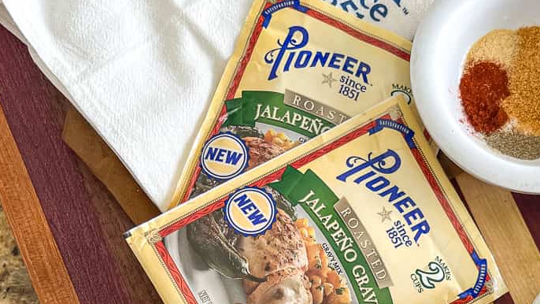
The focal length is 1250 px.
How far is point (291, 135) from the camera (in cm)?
60.0
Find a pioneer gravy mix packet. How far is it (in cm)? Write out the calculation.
Location: (320, 252)
Endpoints: (163, 294), (469, 216)
Size in pixels = √((469 - 163)² + (294 - 216)²) = 316 px
True size ≈ 15.0 cm
Distance from the camera = focal length × true size / size in pixels = 1250 × 15.0 / 316 = 59.3 cm
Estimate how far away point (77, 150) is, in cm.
59.8
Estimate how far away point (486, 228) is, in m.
0.603
